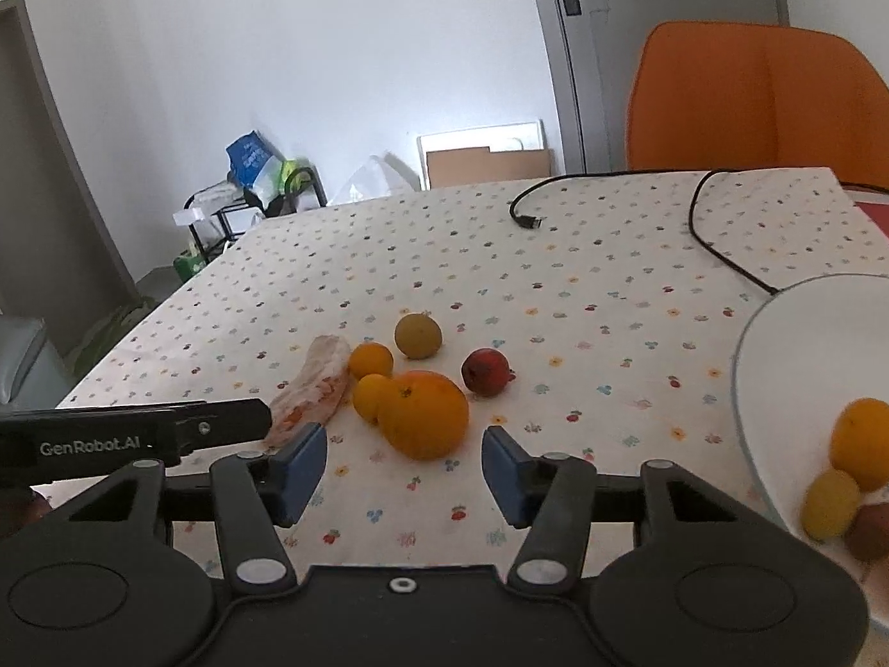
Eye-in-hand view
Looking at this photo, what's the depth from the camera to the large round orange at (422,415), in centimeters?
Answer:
~20.1 cm
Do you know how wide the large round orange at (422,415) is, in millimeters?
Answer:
~40 mm
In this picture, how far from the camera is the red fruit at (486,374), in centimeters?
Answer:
~23.1 cm
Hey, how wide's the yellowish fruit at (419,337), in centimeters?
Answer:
~2.7 cm
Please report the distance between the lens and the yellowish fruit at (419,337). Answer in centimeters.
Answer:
~27.0 cm
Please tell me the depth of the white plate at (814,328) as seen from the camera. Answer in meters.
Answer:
~0.170 m
